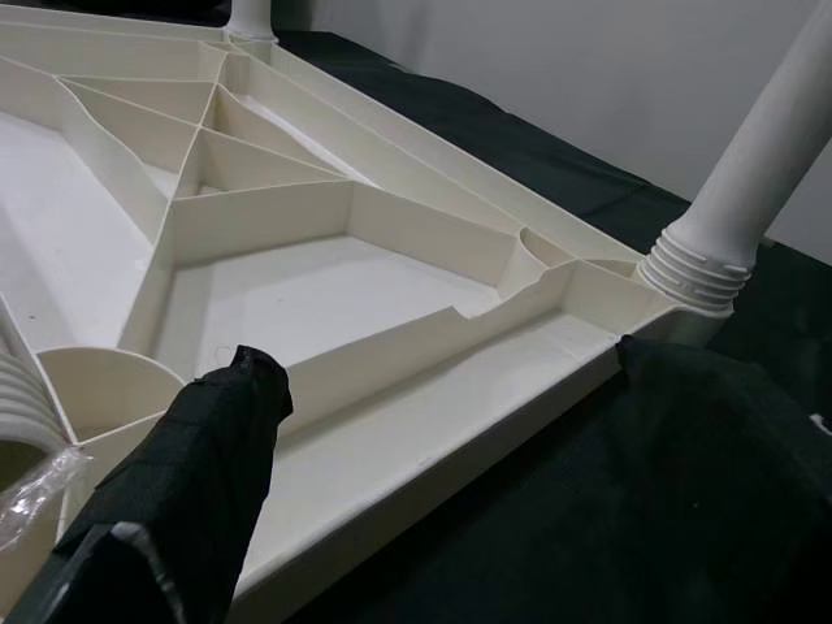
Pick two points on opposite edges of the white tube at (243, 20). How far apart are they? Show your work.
True size ~ 3.7 cm
Endpoints: (229, 20), (269, 20)
Apparent size = 269 - 229 = 40 px
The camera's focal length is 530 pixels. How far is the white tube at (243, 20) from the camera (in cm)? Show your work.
Depth = focal length * true size / apparent size = 530 * 3.7 / 40 = 49.0 cm
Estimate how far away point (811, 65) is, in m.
0.23
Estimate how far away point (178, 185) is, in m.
0.26
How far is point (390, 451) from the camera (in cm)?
18.9
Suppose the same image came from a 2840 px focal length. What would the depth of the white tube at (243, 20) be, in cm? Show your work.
Depth = focal length * true size / apparent size = 2840 * 3.7 / 40 = 262.7 cm
